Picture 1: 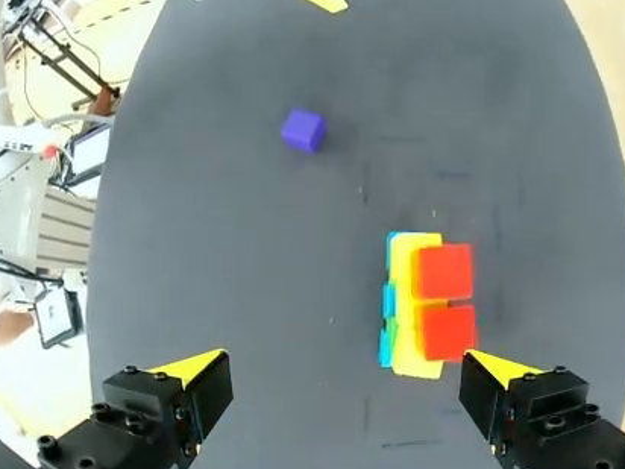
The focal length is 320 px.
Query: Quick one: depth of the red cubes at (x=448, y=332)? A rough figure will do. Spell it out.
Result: Sixteen centimetres
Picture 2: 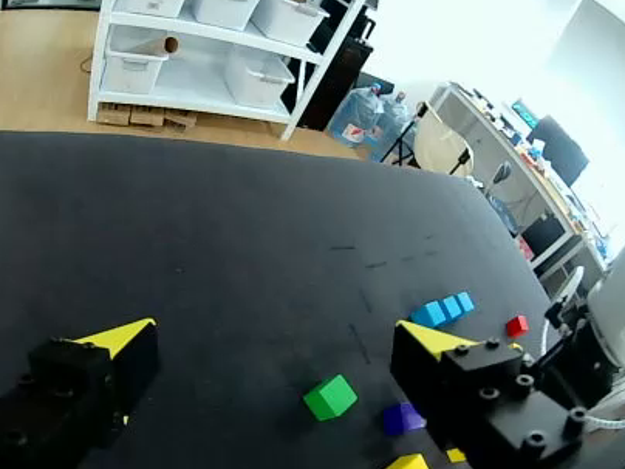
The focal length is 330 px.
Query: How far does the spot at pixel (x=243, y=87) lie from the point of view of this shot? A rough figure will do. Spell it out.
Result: One hundred fifty centimetres
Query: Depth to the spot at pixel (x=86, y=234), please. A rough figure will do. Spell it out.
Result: Twenty-six centimetres
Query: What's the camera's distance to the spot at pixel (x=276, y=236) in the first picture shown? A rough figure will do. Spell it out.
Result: Thirty centimetres
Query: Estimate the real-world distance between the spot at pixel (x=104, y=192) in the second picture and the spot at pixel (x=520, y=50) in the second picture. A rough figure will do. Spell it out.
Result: Three hundred eighty-nine centimetres
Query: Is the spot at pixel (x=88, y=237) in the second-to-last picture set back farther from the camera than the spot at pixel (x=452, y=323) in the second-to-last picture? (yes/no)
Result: Yes
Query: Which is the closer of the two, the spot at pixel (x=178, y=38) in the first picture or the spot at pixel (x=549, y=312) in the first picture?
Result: The spot at pixel (x=549, y=312) in the first picture
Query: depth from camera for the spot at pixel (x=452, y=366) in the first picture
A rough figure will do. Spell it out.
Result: Twenty-six centimetres
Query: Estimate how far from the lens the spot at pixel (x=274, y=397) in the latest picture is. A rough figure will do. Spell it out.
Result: Twenty-seven centimetres
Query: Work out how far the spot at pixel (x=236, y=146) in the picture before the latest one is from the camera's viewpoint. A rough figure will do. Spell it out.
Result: Thirty-two centimetres
